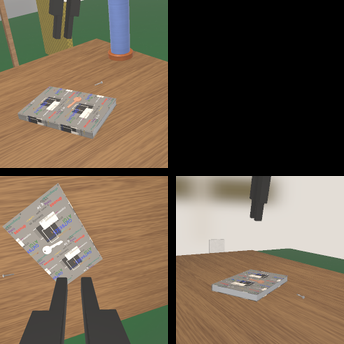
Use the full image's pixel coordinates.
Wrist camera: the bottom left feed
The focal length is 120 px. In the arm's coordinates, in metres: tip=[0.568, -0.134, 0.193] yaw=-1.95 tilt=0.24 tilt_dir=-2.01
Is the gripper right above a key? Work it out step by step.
Key: at (49, 248)
Where the gripper would land: (56, 244)
Offset right in the image: about -0.017 m
Offset up in the image: about -0.008 m
Image right, in the arm's axes = (cos(yaw), sin(yaw)) = (cos(-1.95), sin(-1.95)) = (-0.370, -0.929)
Image up, in the arm's axes = (-sin(yaw), cos(yaw)) = (0.929, -0.370)
Move = offset right * image right + offset up * image up = -0.017 * (-0.370, -0.929) + (-0.008) * (0.929, -0.370) = (-0.001, 0.019) m
Goal = tip + move = (0.568, -0.134) + (-0.001, 0.019) = (0.567, -0.115) m
Distance to move = sqrt((-0.001)^2 + 0.019^2) = 0.019 m
Lined up (within 0.02 m)? 0.019 < 0.02, so yes
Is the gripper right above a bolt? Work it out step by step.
Bolt: at (4, 275)
Where the gripper would land: (56, 244)
Offset right in the image: about -0.134 m
Offset up in the image: about -0.074 m
Image right, in the arm's axes = (cos(yaw), sin(yaw)) = (cos(-1.95), sin(-1.95)) = (-0.370, -0.929)
Image up, in the arm's axes = (-sin(yaw), cos(yaw)) = (0.929, -0.370)
Move = offset right * image right + offset up * image up = -0.134 * (-0.370, -0.929) + (-0.074) * (0.929, -0.370) = (-0.019, 0.152) m
Goal = tip + move = (0.568, -0.134) + (-0.019, 0.152) = (0.549, 0.018) m
Distance to move = sqrt((-0.019)^2 + 0.152^2) = 0.153 m
Lined up (within 0.02 m)? 0.153 >= 0.02, so no
